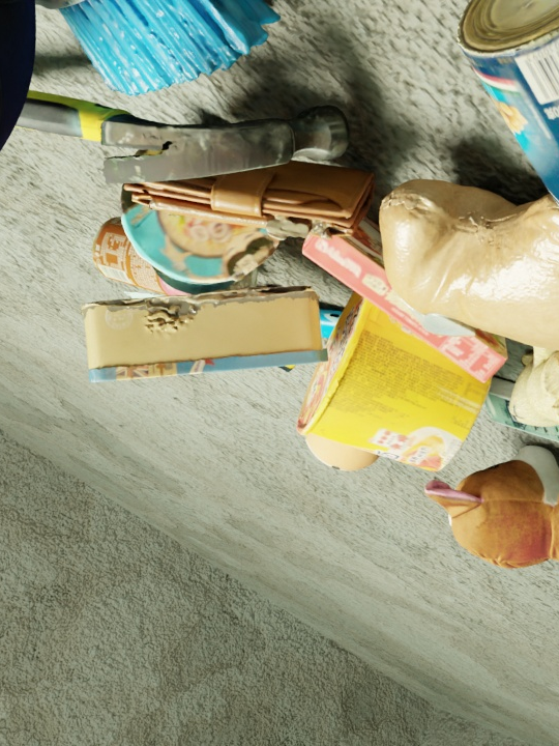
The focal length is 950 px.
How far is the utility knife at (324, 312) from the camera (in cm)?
84.6
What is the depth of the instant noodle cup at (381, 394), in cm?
71.8
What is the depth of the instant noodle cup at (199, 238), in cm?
68.3
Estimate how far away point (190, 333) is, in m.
0.67
